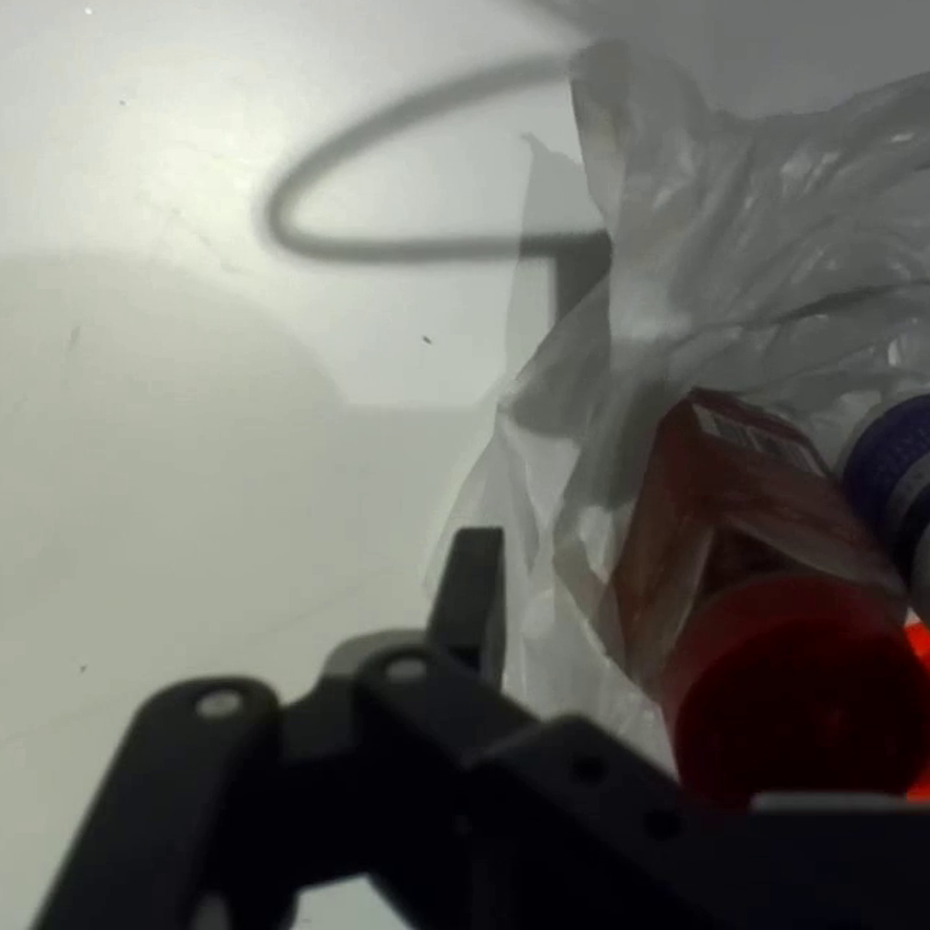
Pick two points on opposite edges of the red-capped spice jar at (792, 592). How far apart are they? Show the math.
Actual size ≈ 5.1 cm
Edge pixels: (623, 642), (888, 565)
Apparent size = √((888 - 623)² + (642 - 565)²) = 276 px
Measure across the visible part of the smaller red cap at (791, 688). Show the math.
Actual size ≈ 4.4 cm
Edge pixels: (658, 699), (926, 677)
Apparent size = √((926 - 658)² + (699 - 677)²) = 269 px
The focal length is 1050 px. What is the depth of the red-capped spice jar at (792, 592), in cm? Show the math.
Distance = focal length × actual size / apparent size = 1050 × 5.1 / 276 = 19.4 cm
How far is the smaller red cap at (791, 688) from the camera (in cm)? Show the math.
Distance = focal length × actual size / apparent size = 1050 × 4.4 / 269 = 17.2 cm
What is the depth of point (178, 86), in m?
0.23
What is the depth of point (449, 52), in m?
0.23
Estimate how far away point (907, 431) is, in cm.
24.3
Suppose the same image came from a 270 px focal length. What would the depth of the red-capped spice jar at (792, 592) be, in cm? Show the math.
Distance = focal length × actual size / apparent size = 270 × 5.1 / 276 = 5.0 cm
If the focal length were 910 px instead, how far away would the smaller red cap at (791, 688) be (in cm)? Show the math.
Distance = focal length × actual size / apparent size = 910 × 4.4 / 269 = 14.9 cm
